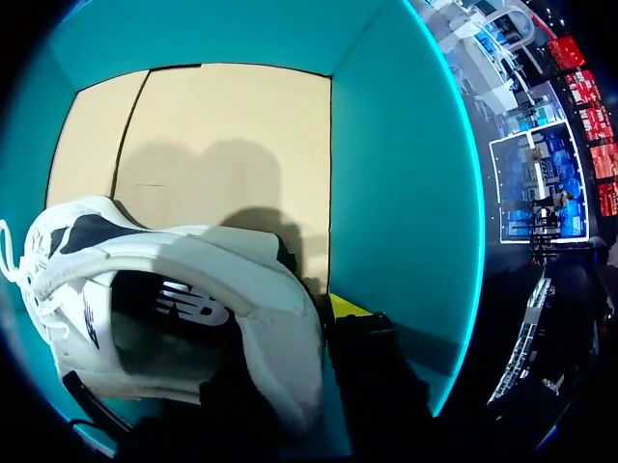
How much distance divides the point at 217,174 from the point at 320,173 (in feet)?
0.295

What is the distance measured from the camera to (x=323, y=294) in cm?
17.8

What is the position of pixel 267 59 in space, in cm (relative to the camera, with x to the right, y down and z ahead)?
(-4.6, -16.5, 15.6)

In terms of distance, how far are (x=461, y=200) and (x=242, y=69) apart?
218 millimetres

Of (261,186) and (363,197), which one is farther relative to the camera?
(261,186)

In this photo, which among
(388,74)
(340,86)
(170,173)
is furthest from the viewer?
(340,86)

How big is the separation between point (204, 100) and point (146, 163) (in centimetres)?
7.9

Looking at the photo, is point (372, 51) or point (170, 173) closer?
point (372, 51)

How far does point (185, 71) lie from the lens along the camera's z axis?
0.454 ft

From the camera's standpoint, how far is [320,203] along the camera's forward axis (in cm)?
18.1

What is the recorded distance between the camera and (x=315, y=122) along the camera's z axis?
0.599 feet

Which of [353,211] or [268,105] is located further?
[268,105]

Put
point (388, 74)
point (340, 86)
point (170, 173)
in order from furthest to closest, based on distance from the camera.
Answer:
point (340, 86) → point (170, 173) → point (388, 74)

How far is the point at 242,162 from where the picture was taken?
160mm

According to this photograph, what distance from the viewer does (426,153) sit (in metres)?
0.080

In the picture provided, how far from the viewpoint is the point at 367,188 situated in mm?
128

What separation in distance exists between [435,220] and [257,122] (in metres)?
0.162

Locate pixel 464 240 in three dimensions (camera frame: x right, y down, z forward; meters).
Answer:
(0.057, 0.007, 0.061)

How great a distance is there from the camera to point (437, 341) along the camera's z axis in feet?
0.212

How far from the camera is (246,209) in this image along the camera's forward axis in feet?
0.526

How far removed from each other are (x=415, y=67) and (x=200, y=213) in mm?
180

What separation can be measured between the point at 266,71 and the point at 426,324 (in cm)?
24.4

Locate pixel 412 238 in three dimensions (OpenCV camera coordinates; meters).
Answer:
(0.047, 0.008, 0.089)
